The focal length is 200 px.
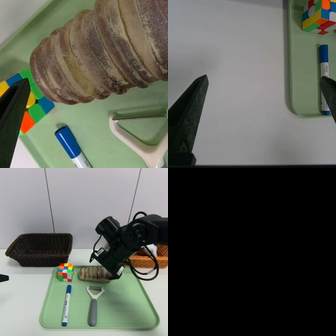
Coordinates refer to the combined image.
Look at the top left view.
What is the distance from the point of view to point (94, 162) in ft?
0.814

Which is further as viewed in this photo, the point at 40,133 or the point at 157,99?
the point at 40,133

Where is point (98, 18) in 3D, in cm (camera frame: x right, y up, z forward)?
(0.9, 4.0, 12.5)

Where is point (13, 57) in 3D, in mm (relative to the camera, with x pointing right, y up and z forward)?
(-83, 31, 242)

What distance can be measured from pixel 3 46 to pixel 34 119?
9.2cm

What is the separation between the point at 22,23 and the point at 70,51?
9.8 cm

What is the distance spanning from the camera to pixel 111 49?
0.125 meters

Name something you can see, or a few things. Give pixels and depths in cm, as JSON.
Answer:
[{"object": "blue cap", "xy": [68, 142], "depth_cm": 23.8}, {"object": "beige-and-brown striped bread roll", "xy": [130, 40], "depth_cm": 11.7}, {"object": "multicoloured cube", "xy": [37, 106], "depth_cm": 22.0}]

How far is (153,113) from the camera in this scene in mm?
179

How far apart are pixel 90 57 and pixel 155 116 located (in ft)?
0.272

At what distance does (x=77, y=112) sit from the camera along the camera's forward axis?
0.227 metres

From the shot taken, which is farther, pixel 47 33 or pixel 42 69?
pixel 47 33

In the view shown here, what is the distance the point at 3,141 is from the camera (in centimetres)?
8.3

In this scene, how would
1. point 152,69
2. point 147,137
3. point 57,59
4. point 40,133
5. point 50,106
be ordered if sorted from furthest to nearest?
point 40,133, point 50,106, point 147,137, point 57,59, point 152,69

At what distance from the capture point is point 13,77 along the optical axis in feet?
0.676

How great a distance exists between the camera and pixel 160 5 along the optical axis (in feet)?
0.339

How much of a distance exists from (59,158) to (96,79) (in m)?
0.183

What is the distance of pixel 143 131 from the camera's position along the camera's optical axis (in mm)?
193
